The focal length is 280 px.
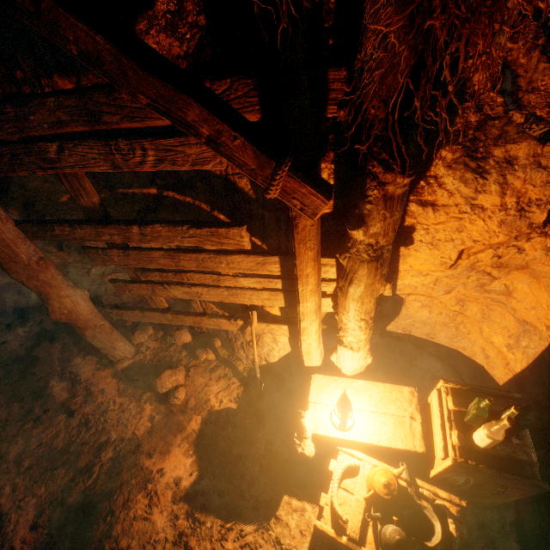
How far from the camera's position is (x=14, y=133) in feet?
6.47

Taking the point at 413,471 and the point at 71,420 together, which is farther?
the point at 71,420

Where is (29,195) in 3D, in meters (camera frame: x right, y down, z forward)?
(-2.58, -0.84, 2.89)

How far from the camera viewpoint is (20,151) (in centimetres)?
207

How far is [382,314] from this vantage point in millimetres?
3660

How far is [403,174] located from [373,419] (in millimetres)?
2322

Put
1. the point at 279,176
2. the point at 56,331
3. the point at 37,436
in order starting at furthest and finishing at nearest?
1. the point at 56,331
2. the point at 37,436
3. the point at 279,176

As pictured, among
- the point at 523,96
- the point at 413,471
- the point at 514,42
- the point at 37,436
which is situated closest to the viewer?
the point at 514,42

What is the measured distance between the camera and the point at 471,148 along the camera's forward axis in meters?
1.84

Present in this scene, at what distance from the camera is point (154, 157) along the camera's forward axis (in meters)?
1.89

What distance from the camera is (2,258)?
8.85 ft

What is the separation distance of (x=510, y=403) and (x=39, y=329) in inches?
262

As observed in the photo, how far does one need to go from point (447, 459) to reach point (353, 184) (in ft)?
7.15

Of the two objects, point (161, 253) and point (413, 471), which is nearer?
point (161, 253)

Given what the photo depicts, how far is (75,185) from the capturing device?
2291mm

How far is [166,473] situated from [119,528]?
555 mm

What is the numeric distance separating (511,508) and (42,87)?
535 cm

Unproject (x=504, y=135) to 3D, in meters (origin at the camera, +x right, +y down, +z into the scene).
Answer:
(1.46, -0.89, 1.76)

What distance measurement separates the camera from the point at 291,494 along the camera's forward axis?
279 centimetres

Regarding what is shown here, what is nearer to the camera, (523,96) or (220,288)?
(523,96)

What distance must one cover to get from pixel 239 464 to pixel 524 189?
352 cm

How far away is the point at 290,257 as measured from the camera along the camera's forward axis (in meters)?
2.32

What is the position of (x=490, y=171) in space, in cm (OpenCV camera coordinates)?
(147, -71, 188)
